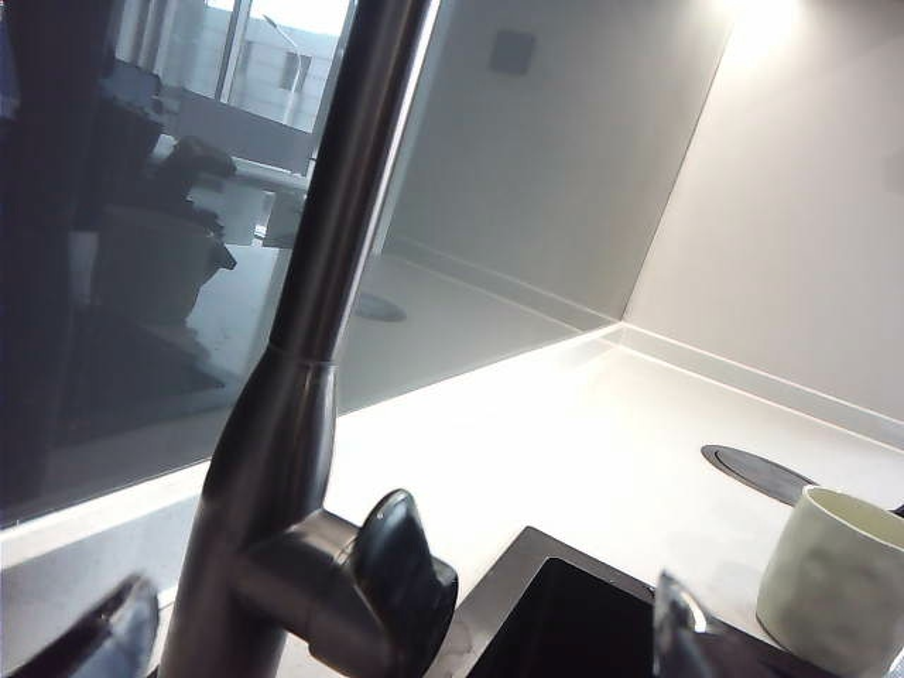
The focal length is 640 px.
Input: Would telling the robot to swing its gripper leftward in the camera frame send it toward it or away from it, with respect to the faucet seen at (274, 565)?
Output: toward it
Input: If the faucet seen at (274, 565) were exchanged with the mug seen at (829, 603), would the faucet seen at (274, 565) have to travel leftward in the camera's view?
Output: no
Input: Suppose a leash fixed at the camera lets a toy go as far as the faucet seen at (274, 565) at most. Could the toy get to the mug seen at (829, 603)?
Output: no
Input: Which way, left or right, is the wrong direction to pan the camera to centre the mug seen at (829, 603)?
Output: left
